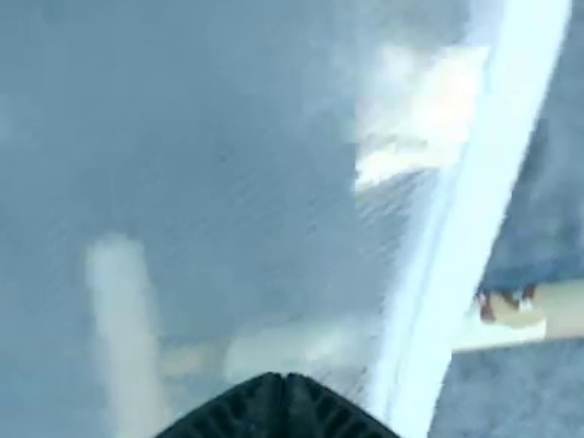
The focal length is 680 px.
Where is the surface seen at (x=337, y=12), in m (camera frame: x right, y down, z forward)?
(0.008, -0.034, 0.116)

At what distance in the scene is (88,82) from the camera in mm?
124

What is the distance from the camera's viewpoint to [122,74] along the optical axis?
123 mm

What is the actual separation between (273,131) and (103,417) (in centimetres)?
8.0

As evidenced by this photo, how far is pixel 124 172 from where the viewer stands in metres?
0.13

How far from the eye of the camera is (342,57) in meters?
0.12

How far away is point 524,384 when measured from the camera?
14.6cm

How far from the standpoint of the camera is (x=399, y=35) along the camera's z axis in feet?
0.38

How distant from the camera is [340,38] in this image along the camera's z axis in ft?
0.39

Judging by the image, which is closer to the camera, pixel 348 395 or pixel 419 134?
pixel 419 134

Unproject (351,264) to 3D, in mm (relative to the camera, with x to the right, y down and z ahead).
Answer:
(12, 9, 136)

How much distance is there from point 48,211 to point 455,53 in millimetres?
82

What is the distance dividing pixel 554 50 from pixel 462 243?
0.04 metres

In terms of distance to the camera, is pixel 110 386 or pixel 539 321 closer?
pixel 539 321

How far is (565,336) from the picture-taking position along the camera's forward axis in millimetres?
133

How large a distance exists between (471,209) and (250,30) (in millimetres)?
53

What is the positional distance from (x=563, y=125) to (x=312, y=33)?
4.8 centimetres

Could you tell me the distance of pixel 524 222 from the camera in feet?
0.43

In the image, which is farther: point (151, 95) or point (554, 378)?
point (554, 378)

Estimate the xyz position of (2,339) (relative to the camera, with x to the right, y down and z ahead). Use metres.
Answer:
(-0.063, 0.026, 0.149)
